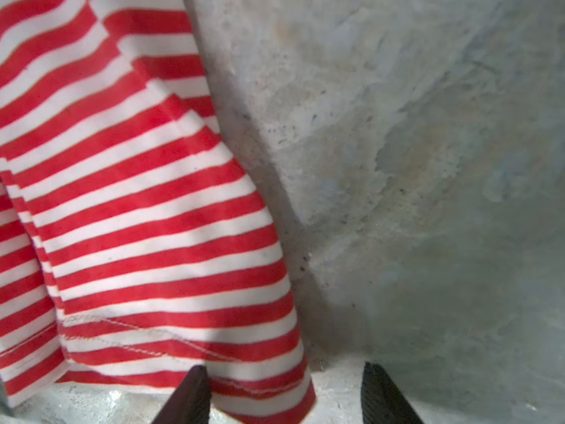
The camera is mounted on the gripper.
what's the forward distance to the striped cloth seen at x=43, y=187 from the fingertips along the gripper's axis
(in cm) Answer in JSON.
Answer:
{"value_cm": 3.9}
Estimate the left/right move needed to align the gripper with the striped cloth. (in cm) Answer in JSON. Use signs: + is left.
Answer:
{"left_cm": 7.9}
